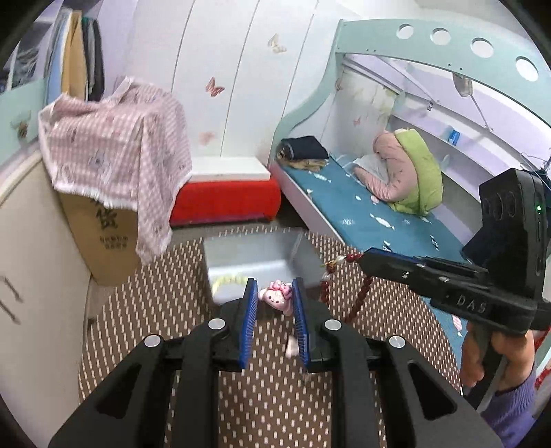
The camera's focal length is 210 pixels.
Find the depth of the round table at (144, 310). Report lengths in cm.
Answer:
Around 22.2 centimeters.
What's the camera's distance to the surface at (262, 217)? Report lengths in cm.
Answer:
Around 153.4 centimeters.
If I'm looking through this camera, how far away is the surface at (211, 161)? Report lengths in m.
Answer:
Around 1.343 meters.
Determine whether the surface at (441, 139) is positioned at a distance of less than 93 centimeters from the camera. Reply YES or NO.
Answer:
NO.
